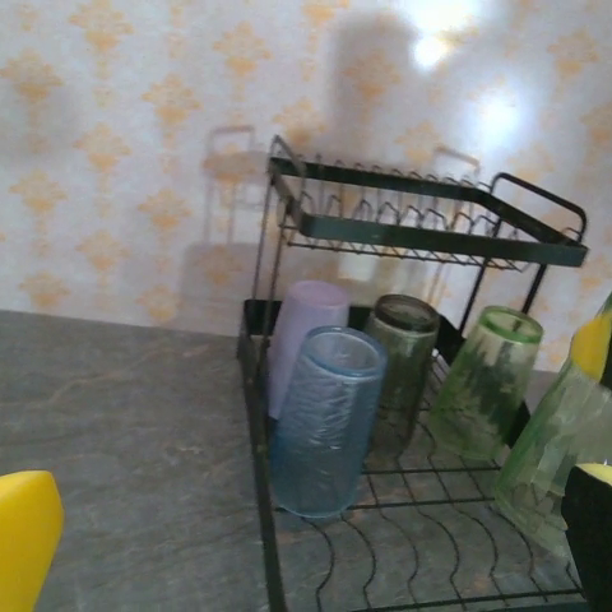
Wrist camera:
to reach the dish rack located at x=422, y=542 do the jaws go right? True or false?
True
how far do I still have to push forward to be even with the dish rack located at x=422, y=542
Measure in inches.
About 8.5 inches
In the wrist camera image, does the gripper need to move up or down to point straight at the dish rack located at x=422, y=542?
Down
